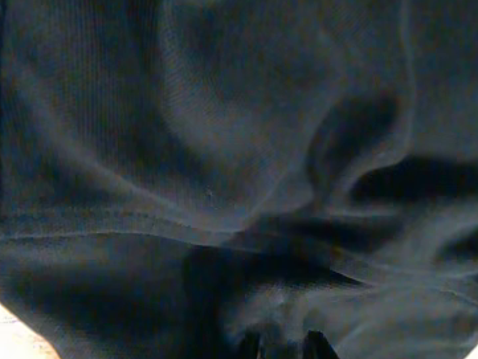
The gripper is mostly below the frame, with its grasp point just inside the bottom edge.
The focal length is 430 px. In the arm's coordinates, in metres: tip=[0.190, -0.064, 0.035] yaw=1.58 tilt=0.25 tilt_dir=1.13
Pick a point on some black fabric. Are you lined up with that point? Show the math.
Black fabric: pixel (342, 149)
Where the gripper would land: (250, 227)
Gap right in the picture ≈ 0.028 m
Gap up in the picture ≈ 0.025 m
Picture right, in the arm's axes = (cos(yaw), sin(yaw)) = (cos(1.58), sin(1.58)) = (-0.009, 1.000)
Picture up, in the arm's axes = (-sin(yaw), cos(yaw)) = (-1.000, -0.009)
Move = gap right * picture right + gap up * picture up = 0.028 * (-0.009, 1.000) + 0.025 * (-1.000, -0.009) = (-0.025, 0.028) m
Target = tip + move = (0.190, -0.064) + (-0.025, 0.028) = (0.165, -0.036) m
Distance to move = sqrt((-0.025)^2 + 0.028^2) = 0.038 m
Lined up (within 0.02 m)? 0.038 >= 0.02, so no
